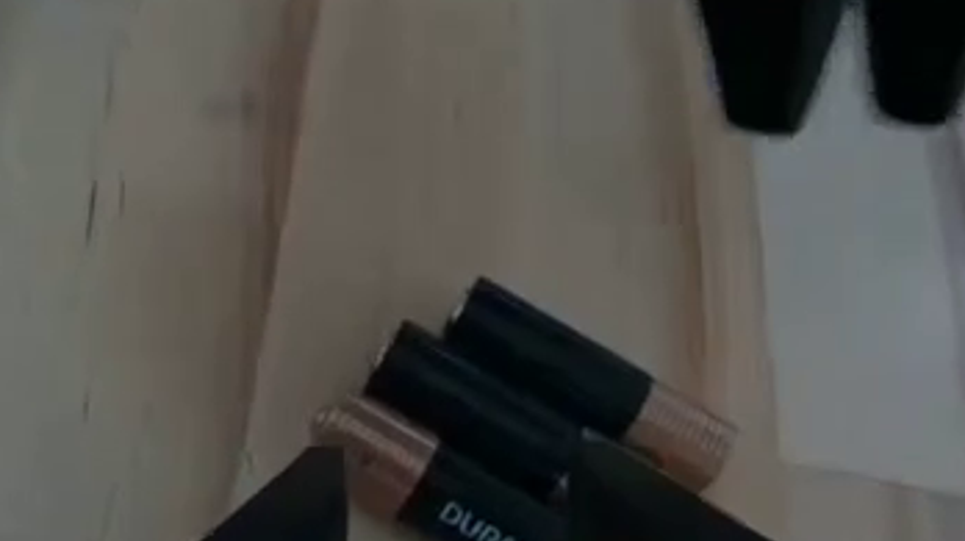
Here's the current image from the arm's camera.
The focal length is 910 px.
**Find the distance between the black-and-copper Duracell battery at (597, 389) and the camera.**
roughly 14.4 centimeters

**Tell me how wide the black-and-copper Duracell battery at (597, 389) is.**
roughly 1.3 centimeters

